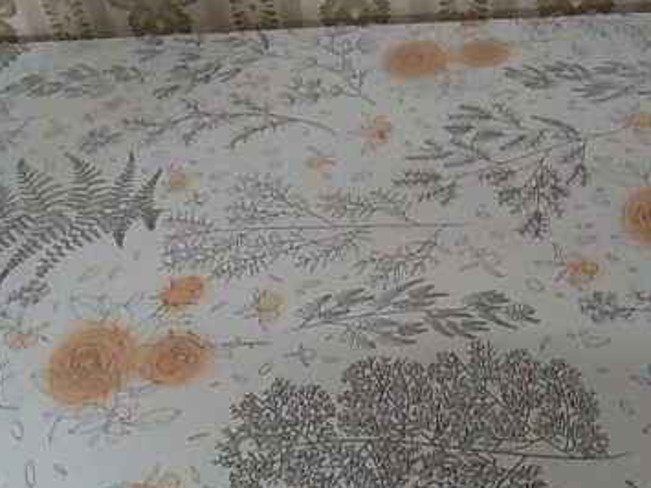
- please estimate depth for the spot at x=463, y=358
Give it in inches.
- approx. 12in
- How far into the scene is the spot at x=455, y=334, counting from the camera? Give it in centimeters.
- approx. 32cm
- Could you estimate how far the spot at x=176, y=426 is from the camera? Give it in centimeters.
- approx. 30cm
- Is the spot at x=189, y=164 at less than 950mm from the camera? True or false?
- true
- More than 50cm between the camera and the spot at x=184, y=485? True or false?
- false
